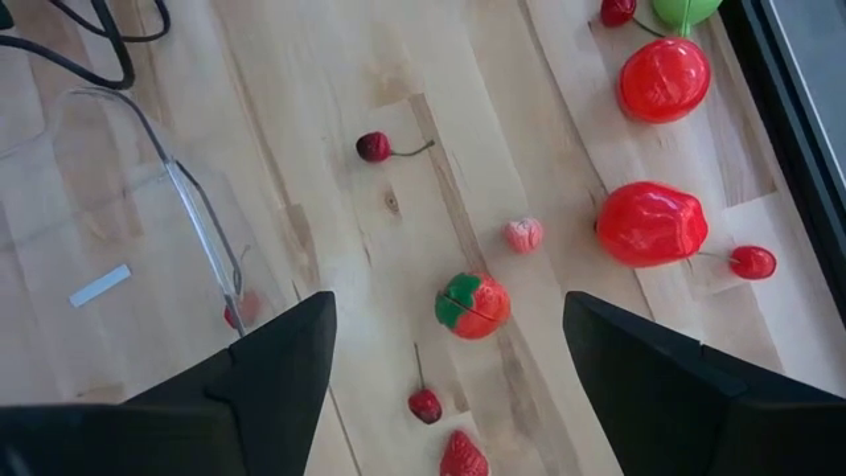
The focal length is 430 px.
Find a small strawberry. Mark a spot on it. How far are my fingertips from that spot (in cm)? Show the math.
Where the fingertips would meet: pixel (461, 309), depth ≈ 10.9 cm
Small strawberry: pixel (475, 304), depth ≈ 26.2 cm
Forward = object depth - fingertip depth = 26.2 - 10.9 = 15.3 cm
Right of the fingertips ≈ 2.3 cm
Down from the fingertips ≈ 2.3 cm
Straight-line distance = sqrt(forward^2 + right^2 + down^2) = sqrt(15.3^2 + 2.3^2 + 2.3^2) = 15.6 cm
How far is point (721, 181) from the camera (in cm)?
31.2
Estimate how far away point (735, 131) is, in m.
0.314
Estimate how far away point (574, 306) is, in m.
0.103
